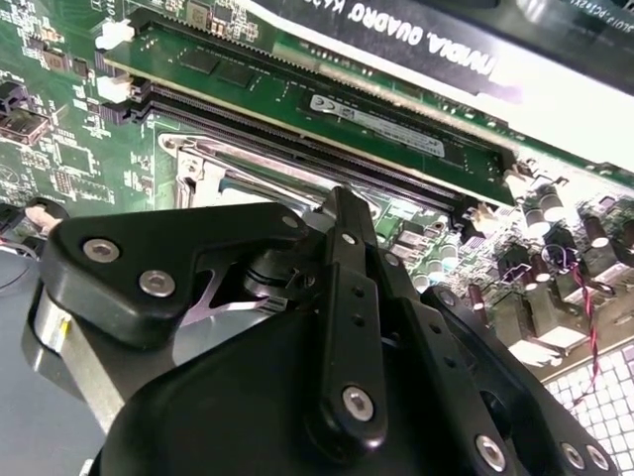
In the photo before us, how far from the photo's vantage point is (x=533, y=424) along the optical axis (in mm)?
87

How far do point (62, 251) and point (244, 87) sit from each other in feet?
0.246

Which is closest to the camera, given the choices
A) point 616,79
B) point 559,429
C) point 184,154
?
point 616,79

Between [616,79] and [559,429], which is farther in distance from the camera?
[559,429]

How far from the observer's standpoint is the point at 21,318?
0.221 meters

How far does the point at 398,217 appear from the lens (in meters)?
0.183

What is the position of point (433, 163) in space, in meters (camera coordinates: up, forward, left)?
(0.024, 0.129, -0.039)

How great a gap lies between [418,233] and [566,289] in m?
0.077

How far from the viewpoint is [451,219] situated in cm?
16.7

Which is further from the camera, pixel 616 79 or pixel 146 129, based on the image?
pixel 146 129

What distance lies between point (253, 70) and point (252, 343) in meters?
0.094

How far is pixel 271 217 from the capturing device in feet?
0.376

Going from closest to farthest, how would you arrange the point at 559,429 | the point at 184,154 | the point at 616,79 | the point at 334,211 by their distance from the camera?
1. the point at 616,79
2. the point at 559,429
3. the point at 334,211
4. the point at 184,154

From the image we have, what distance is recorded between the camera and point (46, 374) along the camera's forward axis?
8.4cm

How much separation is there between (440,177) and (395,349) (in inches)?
2.33

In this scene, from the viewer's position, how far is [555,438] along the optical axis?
0.267 ft

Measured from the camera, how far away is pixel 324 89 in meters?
0.136

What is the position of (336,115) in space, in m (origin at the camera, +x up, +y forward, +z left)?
(0.039, 0.128, -0.007)

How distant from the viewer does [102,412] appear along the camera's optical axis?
0.069 m

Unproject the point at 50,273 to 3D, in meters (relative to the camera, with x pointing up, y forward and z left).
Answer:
(-0.007, 0.072, 0.049)

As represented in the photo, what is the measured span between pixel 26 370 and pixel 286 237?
19.0cm

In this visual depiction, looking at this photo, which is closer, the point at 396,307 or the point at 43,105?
the point at 396,307

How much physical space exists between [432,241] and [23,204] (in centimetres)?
22.5
